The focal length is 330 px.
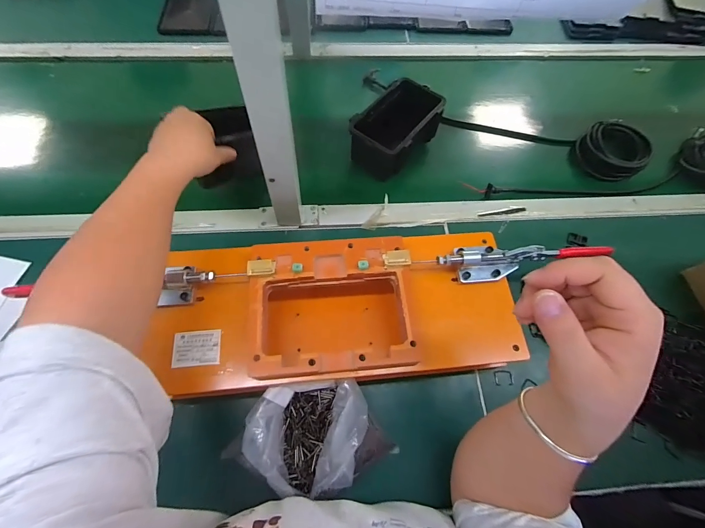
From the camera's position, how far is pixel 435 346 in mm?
443

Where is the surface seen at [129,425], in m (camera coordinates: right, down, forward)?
(-0.164, 0.119, 0.243)

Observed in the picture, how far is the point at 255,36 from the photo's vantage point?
0.952 ft

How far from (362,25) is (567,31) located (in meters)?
0.489

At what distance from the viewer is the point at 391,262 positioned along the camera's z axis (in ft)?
1.354

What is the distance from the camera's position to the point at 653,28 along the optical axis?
2.557ft

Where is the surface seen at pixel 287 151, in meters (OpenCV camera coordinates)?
(-0.081, -0.140, 0.412)

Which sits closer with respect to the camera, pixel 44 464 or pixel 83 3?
pixel 44 464

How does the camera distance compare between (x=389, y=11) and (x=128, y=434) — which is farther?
(x=389, y=11)

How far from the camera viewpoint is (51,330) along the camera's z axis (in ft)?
0.789

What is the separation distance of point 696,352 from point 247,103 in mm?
666

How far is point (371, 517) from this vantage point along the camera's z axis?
0.307 m

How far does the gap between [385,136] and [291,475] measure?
1.632 ft

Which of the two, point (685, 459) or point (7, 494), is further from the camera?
point (685, 459)

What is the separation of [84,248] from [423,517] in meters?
0.402

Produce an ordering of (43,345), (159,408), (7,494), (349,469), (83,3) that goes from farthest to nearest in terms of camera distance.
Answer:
(83,3)
(349,469)
(159,408)
(43,345)
(7,494)

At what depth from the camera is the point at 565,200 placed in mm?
592

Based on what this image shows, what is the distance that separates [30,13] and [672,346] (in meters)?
1.512

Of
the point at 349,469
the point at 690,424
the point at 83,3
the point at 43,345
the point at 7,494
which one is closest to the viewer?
the point at 7,494

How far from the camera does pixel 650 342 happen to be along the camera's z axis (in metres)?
0.197

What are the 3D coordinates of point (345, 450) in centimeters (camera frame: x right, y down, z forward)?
(-0.8, 21.3, 37.7)

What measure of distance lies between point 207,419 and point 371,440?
22.1 centimetres

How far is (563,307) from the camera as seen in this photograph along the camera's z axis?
194 millimetres
